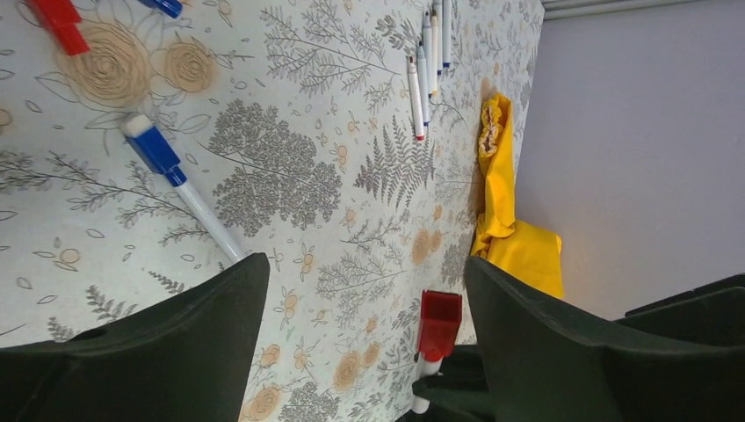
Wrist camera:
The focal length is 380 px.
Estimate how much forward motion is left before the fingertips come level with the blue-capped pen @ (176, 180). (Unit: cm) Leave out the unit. 6.4
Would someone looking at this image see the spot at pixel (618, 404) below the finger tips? yes
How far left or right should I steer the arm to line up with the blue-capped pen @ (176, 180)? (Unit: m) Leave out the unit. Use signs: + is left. +0.106
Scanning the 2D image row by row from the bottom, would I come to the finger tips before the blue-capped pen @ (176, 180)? yes
